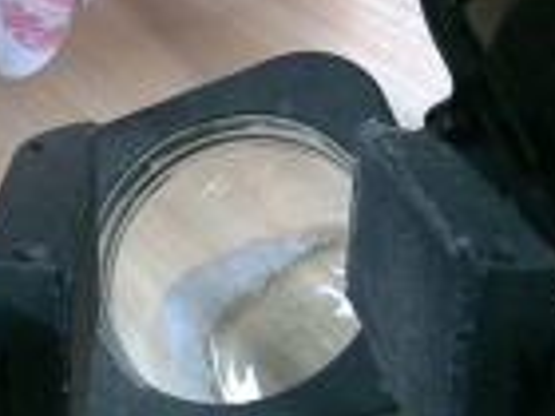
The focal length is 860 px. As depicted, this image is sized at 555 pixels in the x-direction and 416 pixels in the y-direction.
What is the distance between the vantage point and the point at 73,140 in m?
0.098

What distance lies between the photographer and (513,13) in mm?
134

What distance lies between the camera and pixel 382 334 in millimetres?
97

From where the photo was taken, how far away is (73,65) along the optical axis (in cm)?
29.4

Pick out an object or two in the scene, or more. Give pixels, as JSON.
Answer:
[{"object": "clear jar", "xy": [227, 259]}]

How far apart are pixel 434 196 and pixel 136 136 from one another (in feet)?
0.320

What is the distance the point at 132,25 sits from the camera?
0.971 ft

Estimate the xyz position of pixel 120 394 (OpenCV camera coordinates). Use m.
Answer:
(-0.028, 0.032, 0.150)

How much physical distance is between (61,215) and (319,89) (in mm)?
96

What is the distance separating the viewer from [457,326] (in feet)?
0.257

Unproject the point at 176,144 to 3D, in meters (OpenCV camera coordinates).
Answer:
(-0.021, -0.013, 0.175)

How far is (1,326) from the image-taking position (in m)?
0.072

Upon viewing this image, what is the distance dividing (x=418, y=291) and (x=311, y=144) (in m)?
0.085

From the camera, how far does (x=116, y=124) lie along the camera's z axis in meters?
0.175

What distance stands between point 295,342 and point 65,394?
160 mm
